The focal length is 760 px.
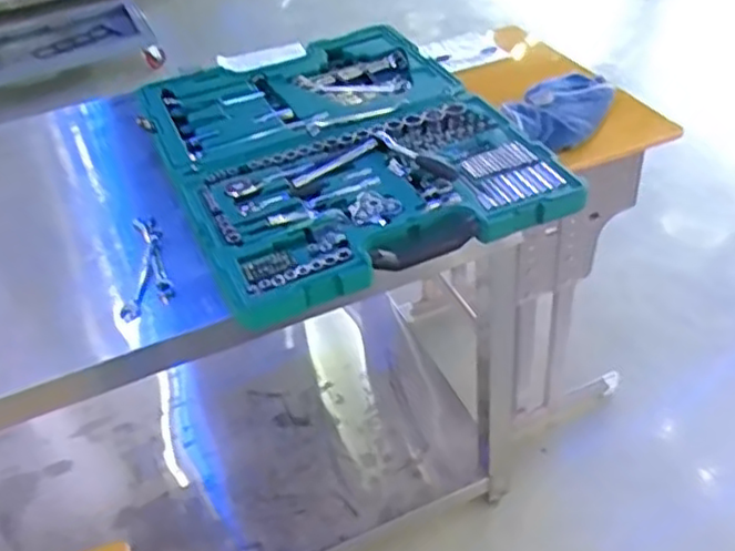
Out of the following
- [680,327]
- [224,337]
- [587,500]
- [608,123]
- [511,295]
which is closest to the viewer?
[224,337]

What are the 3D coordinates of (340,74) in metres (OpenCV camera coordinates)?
(-0.052, -0.390, 1.466)

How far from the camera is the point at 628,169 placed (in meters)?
1.372

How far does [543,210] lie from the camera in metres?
1.086

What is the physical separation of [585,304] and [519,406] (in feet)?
1.469

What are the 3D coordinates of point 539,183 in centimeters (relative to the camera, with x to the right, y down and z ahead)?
(25.2, -13.5, 109.8)

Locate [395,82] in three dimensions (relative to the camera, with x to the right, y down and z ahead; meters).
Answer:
(0.052, -0.363, 1.415)

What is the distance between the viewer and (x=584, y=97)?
1343mm

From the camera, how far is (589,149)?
1272 millimetres

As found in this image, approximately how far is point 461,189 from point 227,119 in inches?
18.88

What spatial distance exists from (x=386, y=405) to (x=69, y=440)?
715 mm

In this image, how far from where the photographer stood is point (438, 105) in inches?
50.85

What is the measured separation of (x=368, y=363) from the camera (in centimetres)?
188.2

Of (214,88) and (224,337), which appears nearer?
(224,337)

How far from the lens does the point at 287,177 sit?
3.881 feet

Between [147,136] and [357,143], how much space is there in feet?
1.311

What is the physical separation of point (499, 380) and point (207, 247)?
0.768m

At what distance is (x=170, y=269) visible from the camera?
1.136m

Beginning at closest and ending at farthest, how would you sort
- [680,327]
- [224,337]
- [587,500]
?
[224,337] → [587,500] → [680,327]

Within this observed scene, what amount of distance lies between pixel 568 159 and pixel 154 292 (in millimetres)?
696

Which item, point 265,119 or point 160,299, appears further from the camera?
point 265,119

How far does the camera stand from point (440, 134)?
125.5 cm

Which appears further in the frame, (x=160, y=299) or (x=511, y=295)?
(x=511, y=295)
